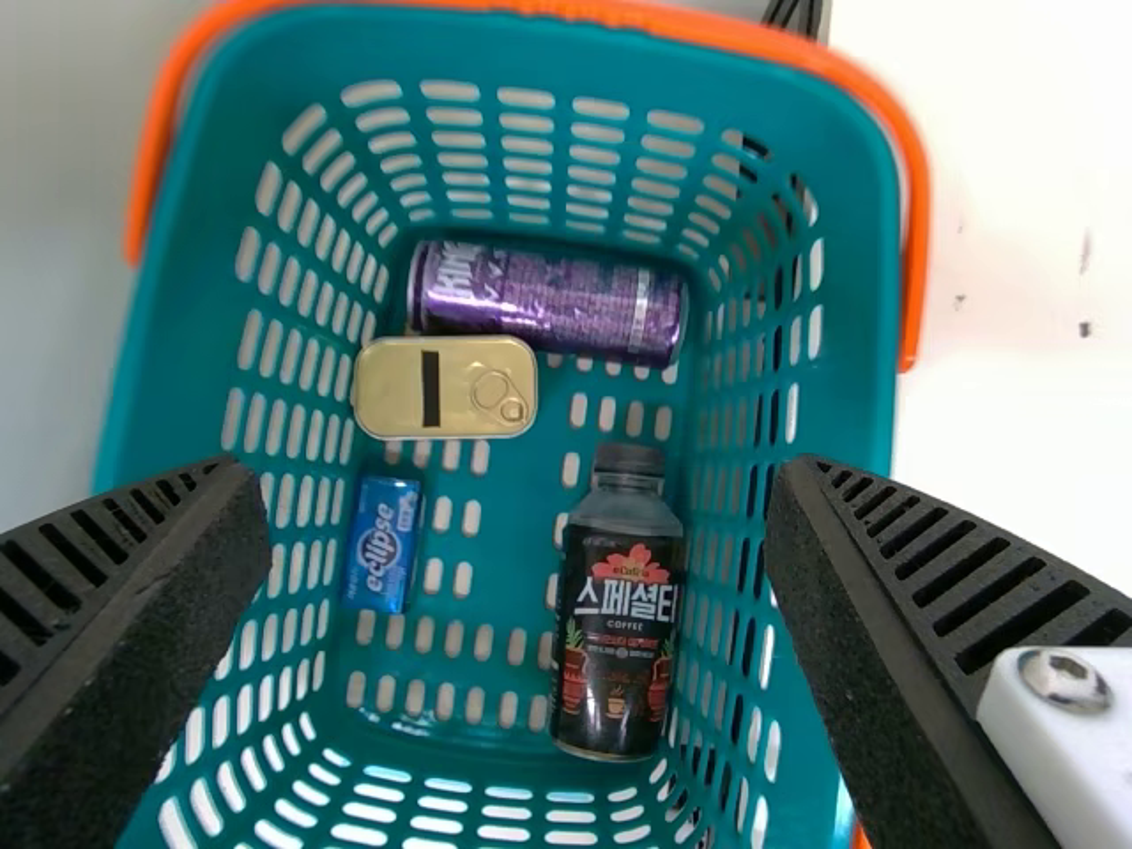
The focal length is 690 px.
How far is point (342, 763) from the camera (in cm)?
37.4
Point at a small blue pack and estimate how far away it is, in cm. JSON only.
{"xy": [382, 535], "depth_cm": 39.7}
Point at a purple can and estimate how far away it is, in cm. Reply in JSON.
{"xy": [568, 305], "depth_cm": 38.0}
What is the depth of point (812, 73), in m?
0.260
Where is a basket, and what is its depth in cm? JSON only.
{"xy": [347, 133], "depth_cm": 32.2}
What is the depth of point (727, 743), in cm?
29.9
